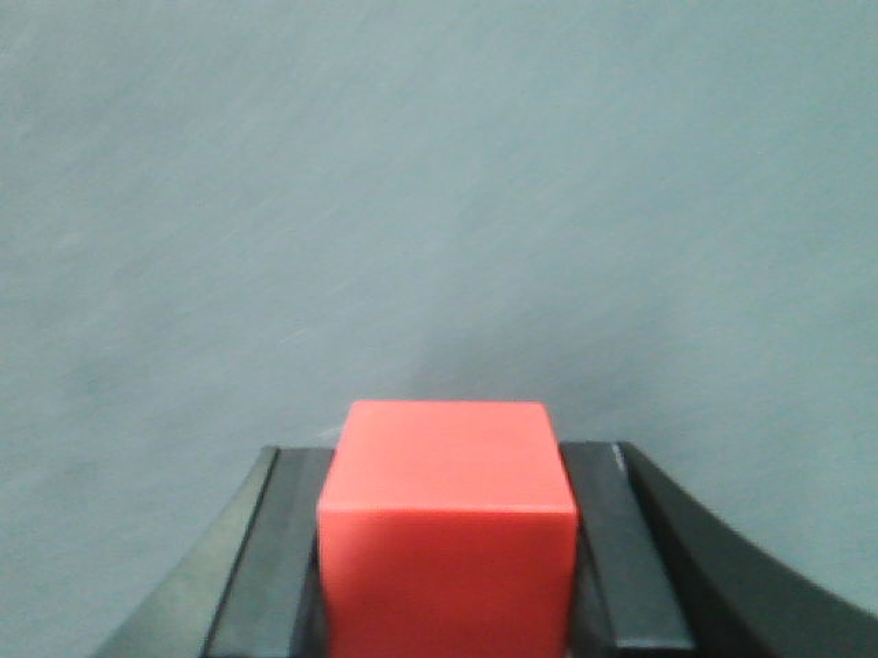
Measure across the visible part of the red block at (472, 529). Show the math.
True size: about 3.4 cm
Endpoints: (318, 529), (575, 529)
Size in pixels = 575 - 318 = 257 px
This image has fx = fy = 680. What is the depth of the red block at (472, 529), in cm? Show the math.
Depth = focal length * true size / size in pixels = 680 * 3.4 / 257 = 9.0 cm
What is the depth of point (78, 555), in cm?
22.8
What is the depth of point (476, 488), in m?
0.09
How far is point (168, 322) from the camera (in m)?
0.28
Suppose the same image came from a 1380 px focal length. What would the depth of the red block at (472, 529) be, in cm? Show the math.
Depth = focal length * true size / size in pixels = 1380 * 3.4 / 257 = 18.3 cm
